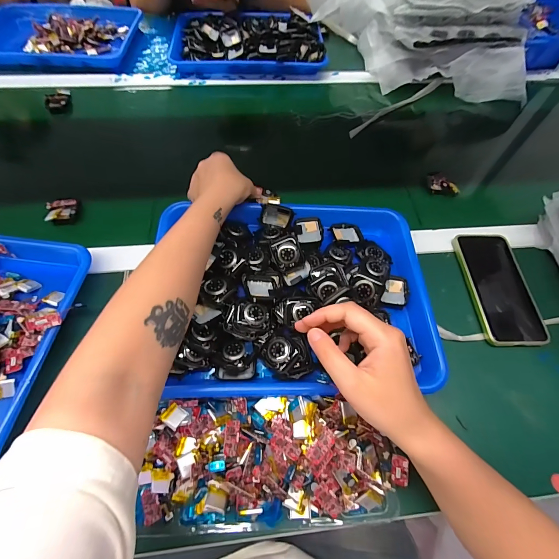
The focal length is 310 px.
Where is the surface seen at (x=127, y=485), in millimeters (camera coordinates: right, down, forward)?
(-85, 116, 172)

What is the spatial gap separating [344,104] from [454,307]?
605 millimetres

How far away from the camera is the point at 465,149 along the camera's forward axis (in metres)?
1.13

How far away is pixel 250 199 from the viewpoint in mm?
446

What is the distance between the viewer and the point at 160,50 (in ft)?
2.29

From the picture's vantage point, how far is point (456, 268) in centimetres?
42.5

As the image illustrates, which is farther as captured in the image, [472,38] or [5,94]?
[5,94]

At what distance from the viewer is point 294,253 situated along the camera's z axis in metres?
0.37

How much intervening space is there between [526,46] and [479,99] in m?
0.15

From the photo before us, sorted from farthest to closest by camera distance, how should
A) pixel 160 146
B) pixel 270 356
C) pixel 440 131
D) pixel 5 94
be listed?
pixel 160 146 > pixel 5 94 > pixel 440 131 > pixel 270 356

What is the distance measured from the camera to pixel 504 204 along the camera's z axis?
2.702 ft

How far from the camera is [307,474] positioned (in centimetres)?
28.8

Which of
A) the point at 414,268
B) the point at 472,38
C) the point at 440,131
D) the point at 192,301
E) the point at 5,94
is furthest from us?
the point at 5,94

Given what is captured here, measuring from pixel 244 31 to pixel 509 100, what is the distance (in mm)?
560

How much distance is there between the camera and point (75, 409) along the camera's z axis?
0.580 ft

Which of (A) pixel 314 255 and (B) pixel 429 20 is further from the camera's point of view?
(B) pixel 429 20

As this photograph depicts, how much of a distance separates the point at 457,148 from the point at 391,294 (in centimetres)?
107.6

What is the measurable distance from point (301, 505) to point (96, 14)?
99.9 cm

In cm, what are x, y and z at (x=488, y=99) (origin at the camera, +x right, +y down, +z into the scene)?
(41.7, -35.9, 61.2)

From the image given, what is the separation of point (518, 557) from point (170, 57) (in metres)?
0.89

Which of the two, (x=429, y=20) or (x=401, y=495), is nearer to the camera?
(x=401, y=495)

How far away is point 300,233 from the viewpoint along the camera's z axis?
0.41 metres

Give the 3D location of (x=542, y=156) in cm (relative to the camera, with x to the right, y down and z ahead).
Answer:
(63.1, -29.5, 73.5)
